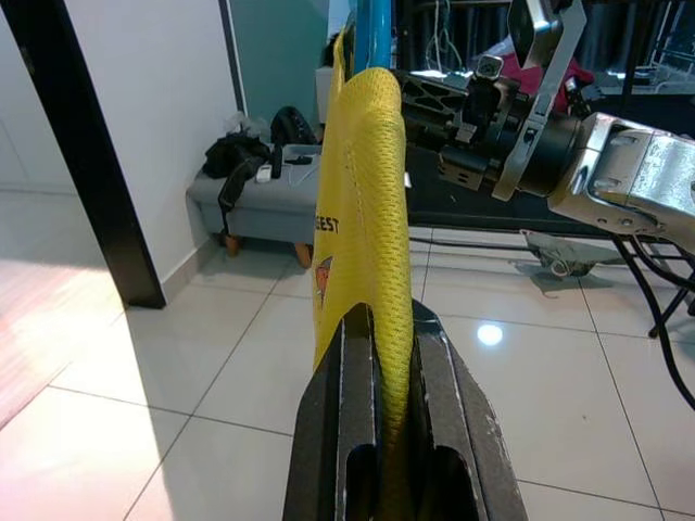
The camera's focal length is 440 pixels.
**Question:** In this picture, how far from the camera is the point at 456,470? Use m.
**Answer:** 0.06 m

**Question:** What is the depth value of the point at 530,18? Use m.
**Answer:** 0.27 m

**Question:** how far the point at 589,504 from the point at 530,18
Use m.
**Answer:** 1.03 m

**Question:** Please compare the point at 30,480 and the point at 359,345 and say which is nearer to the camera.
**Answer:** The point at 359,345

**Question:** hey which is further back, the point at 568,190 or the point at 589,504
**Answer:** The point at 589,504

**Question:** is the point at 485,434 closer than 0.045 m to the camera
**Answer:** No

**Question:** Say how far the point at 568,190 is from the point at 456,470. Use m.
**Answer:** 0.24 m

